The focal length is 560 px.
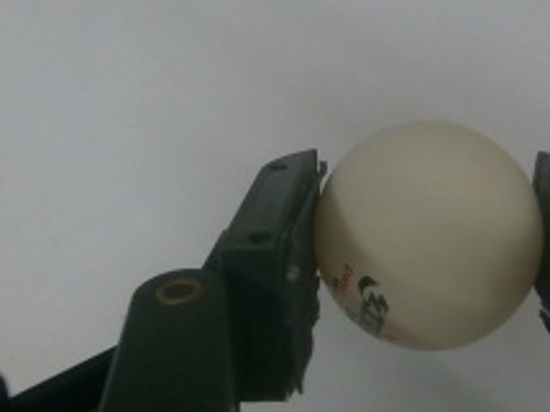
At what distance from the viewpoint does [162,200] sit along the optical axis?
192 millimetres

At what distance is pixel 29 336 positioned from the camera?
0.605 feet

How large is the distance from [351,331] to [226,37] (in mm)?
115

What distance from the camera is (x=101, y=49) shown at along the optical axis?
212 millimetres

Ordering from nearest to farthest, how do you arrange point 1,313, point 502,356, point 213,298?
point 213,298, point 502,356, point 1,313

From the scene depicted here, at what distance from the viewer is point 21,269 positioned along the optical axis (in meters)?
0.191

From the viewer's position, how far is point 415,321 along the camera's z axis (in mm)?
80

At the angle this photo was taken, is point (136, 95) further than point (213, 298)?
Yes

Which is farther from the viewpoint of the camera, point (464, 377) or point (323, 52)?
point (323, 52)

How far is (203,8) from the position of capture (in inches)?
8.35

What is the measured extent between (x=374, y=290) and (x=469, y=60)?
0.142 m

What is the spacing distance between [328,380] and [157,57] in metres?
0.127

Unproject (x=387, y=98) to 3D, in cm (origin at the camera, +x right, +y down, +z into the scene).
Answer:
(4.0, -3.8, 19.2)

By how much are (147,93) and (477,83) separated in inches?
4.64

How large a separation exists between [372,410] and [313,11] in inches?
5.54

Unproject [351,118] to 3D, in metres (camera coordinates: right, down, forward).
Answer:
(0.027, -0.030, 0.192)

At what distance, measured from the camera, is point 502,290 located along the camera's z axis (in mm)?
80

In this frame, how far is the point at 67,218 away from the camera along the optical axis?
19.4 cm

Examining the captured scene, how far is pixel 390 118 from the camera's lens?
190mm

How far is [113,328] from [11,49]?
110mm

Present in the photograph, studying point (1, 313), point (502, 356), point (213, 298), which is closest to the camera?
point (213, 298)

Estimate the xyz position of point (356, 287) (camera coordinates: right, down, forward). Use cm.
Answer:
(1.2, 1.2, 8.3)

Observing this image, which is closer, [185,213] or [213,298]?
[213,298]
